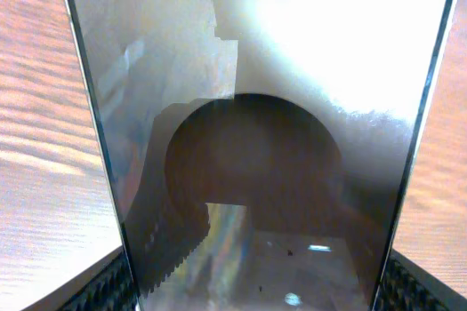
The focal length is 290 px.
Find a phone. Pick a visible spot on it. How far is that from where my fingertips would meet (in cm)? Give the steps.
Where the fingertips would meet: at (260, 262), depth: about 9.5 cm
Phone: at (259, 96), depth: about 7.1 cm
Ahead = object depth - fingertip depth = 7.1 - 9.5 = -2.4 cm
Right of the fingertips: about 0.0 cm
Down from the fingertips: about -4.9 cm
Distance = sqrt(ahead^2 + right^2 + down^2) = sqrt((-2.4)^2 + 0.0^2 + (-4.9)^2) = 5.5 cm
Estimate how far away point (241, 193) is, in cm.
8.0
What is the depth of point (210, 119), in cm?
7.3
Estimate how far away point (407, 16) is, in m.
0.063
